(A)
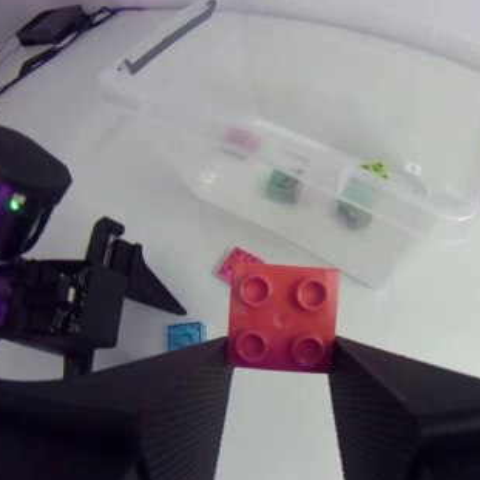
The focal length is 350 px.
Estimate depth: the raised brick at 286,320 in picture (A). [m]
Close to 0.099 metres.
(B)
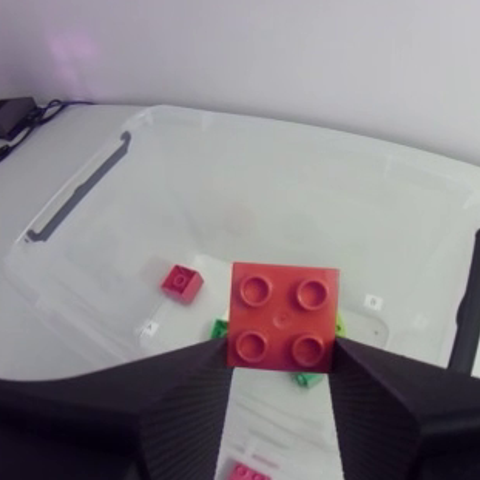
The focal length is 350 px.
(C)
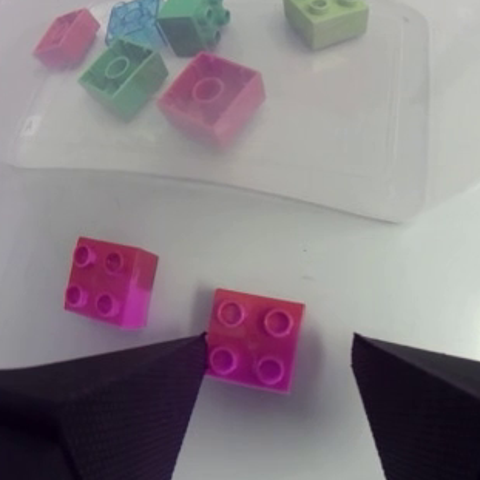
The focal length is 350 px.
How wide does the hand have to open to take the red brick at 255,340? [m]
Around 0.031 metres across.
